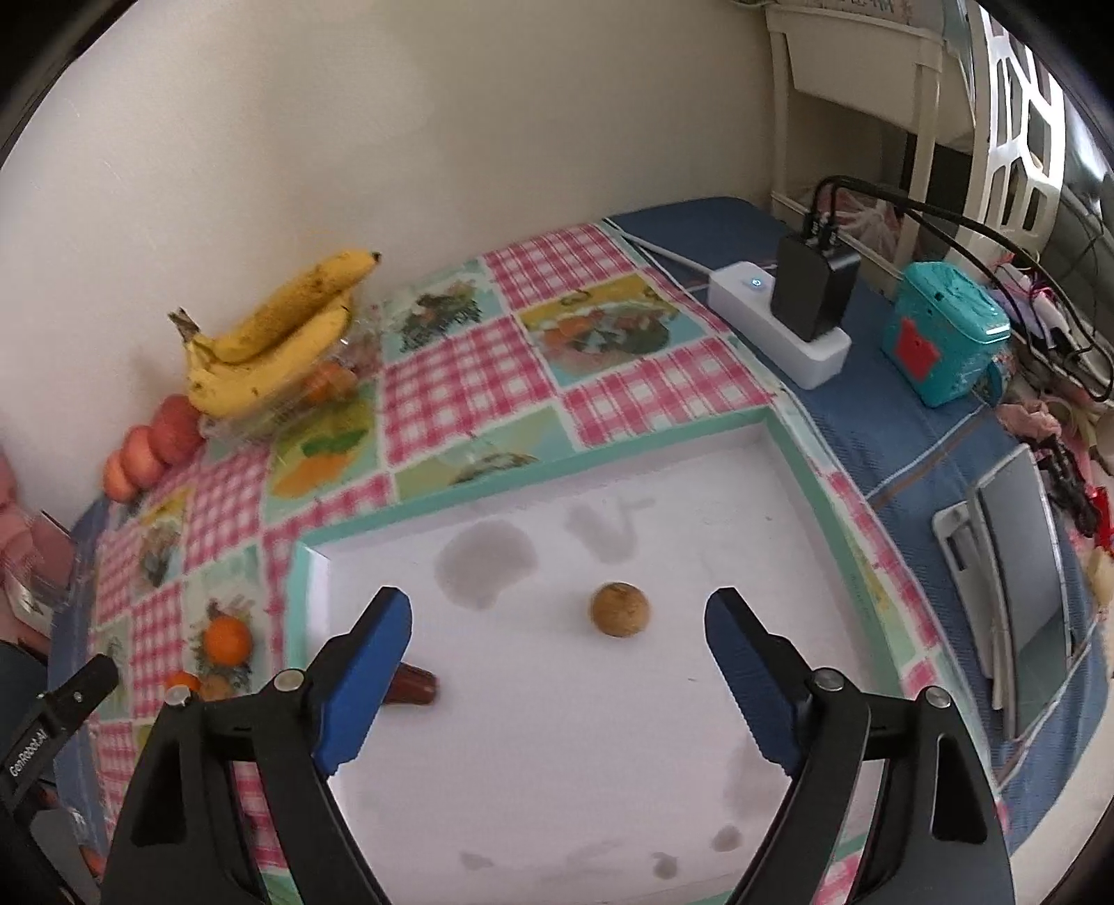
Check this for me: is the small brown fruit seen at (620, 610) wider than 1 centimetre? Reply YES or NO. YES.
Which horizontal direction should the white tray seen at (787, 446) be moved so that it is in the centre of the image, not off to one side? left
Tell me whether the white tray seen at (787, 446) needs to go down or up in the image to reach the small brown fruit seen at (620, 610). down
